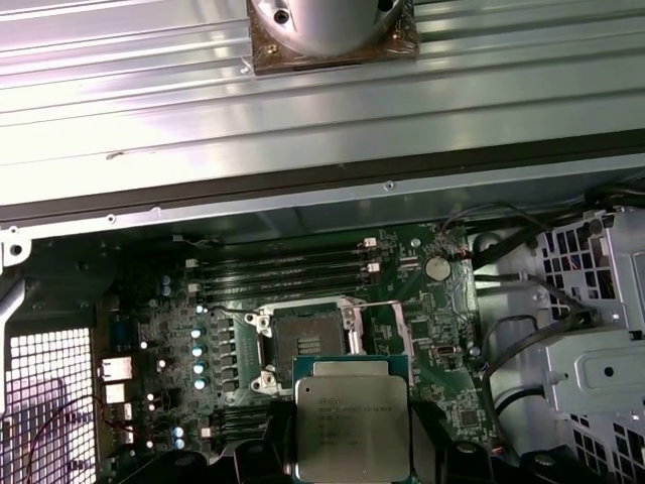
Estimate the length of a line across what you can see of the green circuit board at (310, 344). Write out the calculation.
Real span ~ 26.0 cm
Opposite edges: (167, 357), (478, 331)
Span in pixels = sqrt((478 - 167)**2 + (357 - 331)**2) = 312 px
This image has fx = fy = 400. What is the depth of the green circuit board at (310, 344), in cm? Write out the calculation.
Distance from the camera = focal length * real span / span in pixels = 400 * 26.0 / 312 = 33.3 cm
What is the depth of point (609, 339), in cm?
24.5
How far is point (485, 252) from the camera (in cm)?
34.5
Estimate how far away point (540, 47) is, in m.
0.380
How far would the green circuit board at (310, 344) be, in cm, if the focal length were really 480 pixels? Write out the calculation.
Distance from the camera = focal length * real span / span in pixels = 480 * 26.0 / 312 = 40.0 cm
